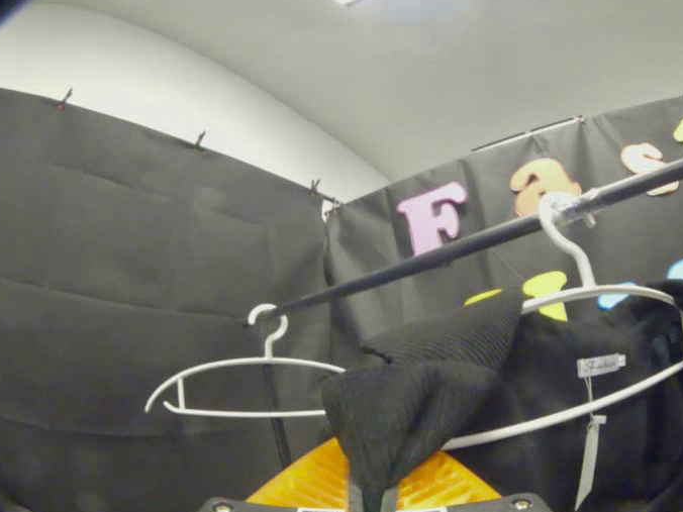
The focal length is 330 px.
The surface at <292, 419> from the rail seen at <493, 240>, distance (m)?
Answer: 0.961 m.
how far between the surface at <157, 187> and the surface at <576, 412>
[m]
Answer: 1.237 m.
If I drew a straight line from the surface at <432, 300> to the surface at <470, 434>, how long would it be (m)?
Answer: 0.948 m.
